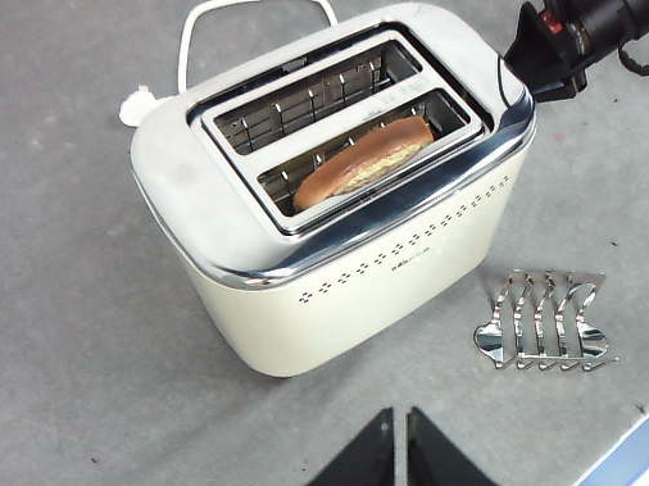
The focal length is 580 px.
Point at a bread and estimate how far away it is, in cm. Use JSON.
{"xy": [379, 153], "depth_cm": 35.3}
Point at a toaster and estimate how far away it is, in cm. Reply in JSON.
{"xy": [295, 287], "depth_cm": 33.2}
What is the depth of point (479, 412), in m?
0.483
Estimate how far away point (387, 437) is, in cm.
11.4
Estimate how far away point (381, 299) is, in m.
0.422
